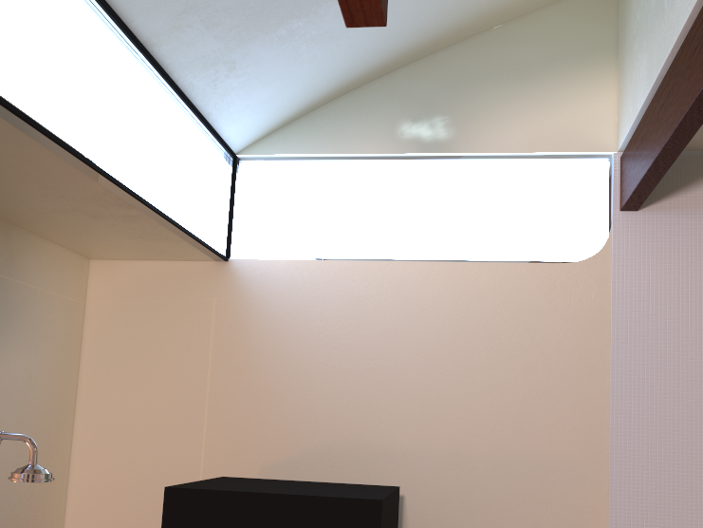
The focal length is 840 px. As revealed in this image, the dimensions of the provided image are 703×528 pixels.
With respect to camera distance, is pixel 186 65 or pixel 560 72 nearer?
pixel 186 65

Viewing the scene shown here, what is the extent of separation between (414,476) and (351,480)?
324 mm

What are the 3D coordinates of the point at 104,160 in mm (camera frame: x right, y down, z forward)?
(-933, -390, 3207)

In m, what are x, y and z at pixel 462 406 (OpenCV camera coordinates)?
(0.57, 0.73, 4.27)

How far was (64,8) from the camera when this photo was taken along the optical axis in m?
2.93

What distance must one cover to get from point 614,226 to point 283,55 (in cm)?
187

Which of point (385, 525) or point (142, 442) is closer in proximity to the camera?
point (385, 525)

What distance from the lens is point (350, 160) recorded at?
4689 mm

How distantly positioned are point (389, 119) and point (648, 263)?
5.15 feet

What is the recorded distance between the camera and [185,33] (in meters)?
3.56

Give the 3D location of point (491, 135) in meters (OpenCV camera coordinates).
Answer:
(0.75, -0.68, 4.59)

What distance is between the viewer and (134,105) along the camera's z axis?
3494 mm

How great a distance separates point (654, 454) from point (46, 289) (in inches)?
124

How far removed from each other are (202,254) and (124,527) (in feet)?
5.00

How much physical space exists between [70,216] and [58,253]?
69 centimetres

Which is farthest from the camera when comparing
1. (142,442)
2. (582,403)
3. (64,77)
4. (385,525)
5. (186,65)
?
(142,442)

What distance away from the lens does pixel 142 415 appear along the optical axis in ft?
14.7

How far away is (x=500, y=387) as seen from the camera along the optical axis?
4262 mm

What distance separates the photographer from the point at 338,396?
172 inches

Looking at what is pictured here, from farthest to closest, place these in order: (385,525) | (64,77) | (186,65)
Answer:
(186,65)
(385,525)
(64,77)

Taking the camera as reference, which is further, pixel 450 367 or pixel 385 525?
pixel 450 367

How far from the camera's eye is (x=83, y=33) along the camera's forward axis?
3059 mm

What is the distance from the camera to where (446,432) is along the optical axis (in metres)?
4.25
